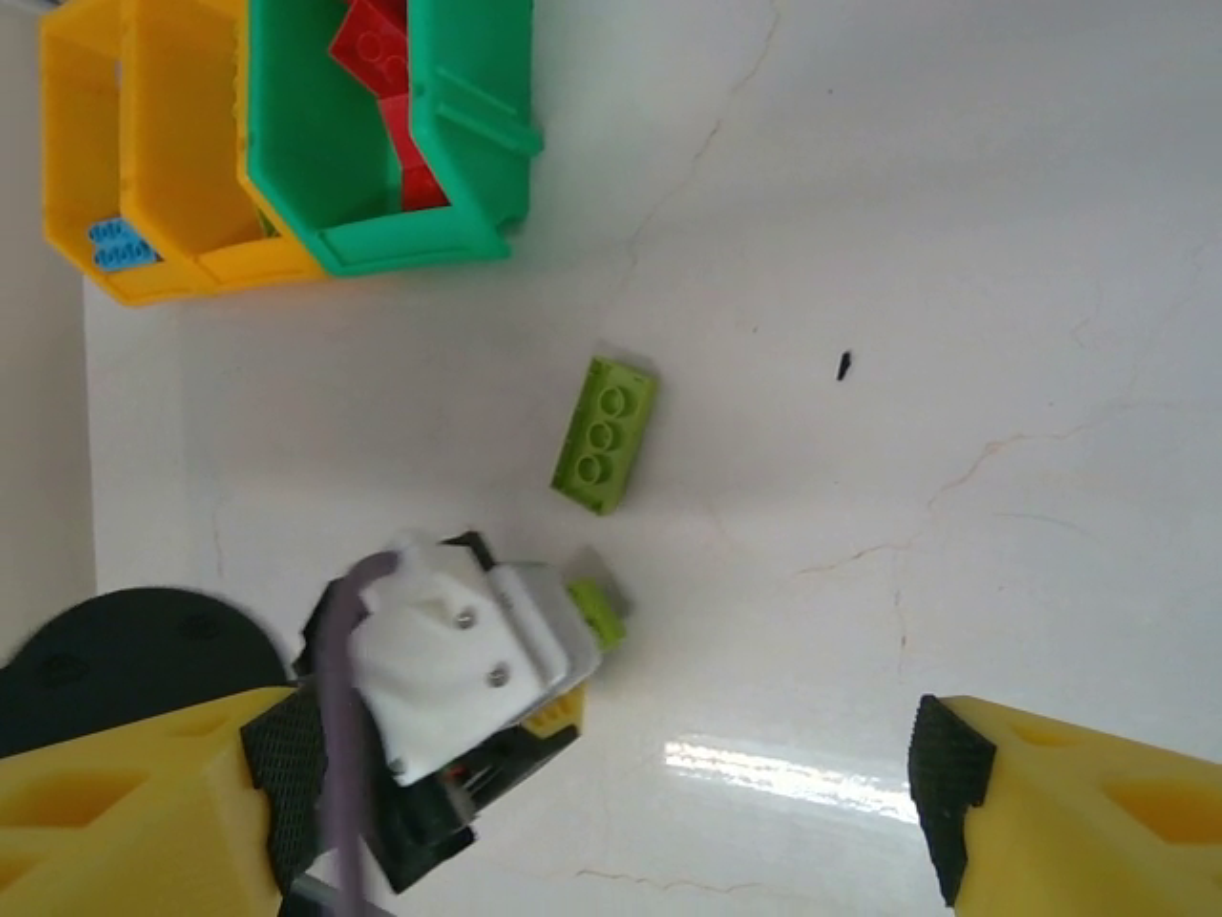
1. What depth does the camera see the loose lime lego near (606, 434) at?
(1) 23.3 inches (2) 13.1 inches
(2)
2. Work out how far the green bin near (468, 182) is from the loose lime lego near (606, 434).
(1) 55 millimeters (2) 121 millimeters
(2)
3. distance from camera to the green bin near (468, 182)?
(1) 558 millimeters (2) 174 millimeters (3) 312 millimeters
(3)
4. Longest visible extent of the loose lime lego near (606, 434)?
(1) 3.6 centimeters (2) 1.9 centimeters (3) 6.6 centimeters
(3)
